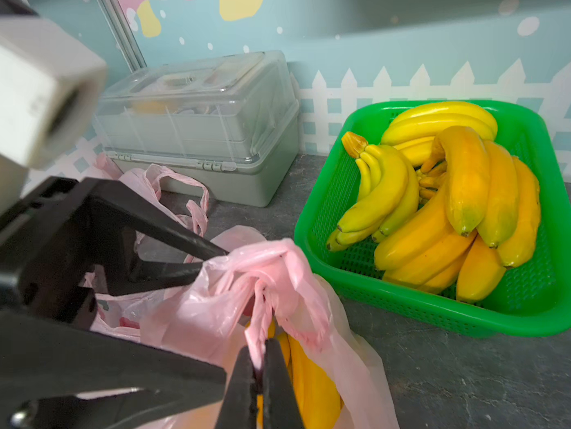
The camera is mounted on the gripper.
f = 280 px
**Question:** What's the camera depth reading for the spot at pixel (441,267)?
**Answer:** The depth is 34.0 cm.

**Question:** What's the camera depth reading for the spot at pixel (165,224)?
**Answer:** The depth is 14.1 cm.

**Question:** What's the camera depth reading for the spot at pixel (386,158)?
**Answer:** The depth is 43.2 cm.

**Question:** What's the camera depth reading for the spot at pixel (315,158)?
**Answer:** The depth is 62.7 cm.

